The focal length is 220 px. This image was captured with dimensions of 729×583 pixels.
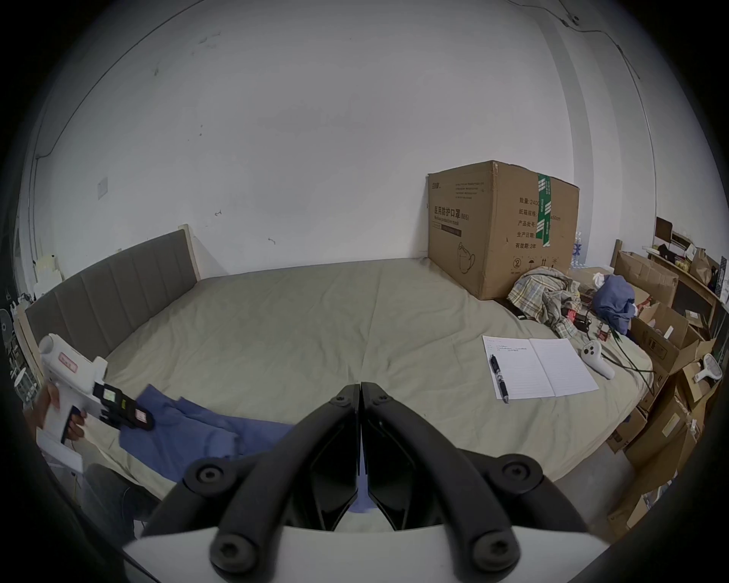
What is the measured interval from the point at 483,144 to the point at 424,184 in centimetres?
49.2

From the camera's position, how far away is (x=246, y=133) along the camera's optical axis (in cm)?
88.2

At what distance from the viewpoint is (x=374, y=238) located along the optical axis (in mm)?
1212

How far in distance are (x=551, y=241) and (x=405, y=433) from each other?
38.16 inches

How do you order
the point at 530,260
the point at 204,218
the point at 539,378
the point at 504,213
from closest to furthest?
the point at 539,378, the point at 504,213, the point at 530,260, the point at 204,218

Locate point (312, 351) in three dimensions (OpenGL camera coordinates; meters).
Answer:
(-0.130, -0.148, -0.516)

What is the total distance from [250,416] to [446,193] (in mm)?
1086

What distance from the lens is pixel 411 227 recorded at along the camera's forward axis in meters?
1.20

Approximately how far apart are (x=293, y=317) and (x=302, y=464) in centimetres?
66.1

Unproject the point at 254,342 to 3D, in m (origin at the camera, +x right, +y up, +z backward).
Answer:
(-0.313, -0.142, -0.552)

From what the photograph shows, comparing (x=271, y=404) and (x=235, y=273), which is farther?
(x=235, y=273)

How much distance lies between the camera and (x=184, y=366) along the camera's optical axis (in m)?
0.44

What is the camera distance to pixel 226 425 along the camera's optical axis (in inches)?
10.86

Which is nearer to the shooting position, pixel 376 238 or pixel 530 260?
pixel 530 260

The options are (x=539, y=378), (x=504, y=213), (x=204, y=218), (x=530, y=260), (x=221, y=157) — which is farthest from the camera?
(x=204, y=218)

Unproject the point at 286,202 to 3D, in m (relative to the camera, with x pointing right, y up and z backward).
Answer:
(-0.435, 0.496, -1.084)

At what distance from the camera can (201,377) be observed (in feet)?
1.34

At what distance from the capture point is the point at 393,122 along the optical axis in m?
0.93

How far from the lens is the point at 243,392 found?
38.6 centimetres

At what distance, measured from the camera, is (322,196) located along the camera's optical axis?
1088mm

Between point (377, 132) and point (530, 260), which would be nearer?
point (530, 260)

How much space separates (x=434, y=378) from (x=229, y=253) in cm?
130.8

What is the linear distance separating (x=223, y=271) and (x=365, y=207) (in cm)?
97.9
